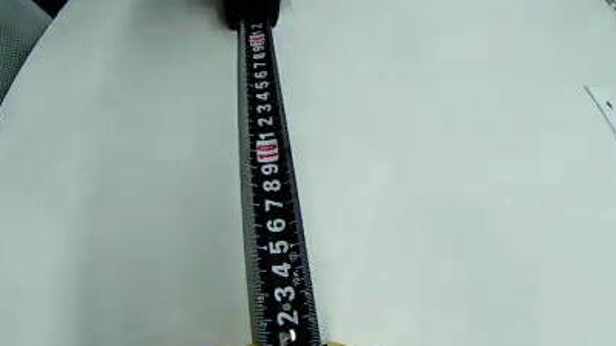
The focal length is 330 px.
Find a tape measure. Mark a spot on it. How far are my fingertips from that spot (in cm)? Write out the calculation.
Where the fingertips would meet: pixel (307, 344), depth ≈ 12.5 cm
Tape measure: pixel (280, 283), depth ≈ 12.9 cm
Forward = object depth - fingertip depth = 12.9 - 12.5 = 0.4 cm
Right of the fingertips ≈ -1.1 cm
Down from the fingertips ≈ -2.6 cm
Total distance = √(forward² + right² + down²) = √(0.4² + (-1.1)² + (-2.6)²) = 2.9 cm
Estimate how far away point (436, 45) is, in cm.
23.2
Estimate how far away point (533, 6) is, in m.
0.311
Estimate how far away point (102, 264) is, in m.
0.143
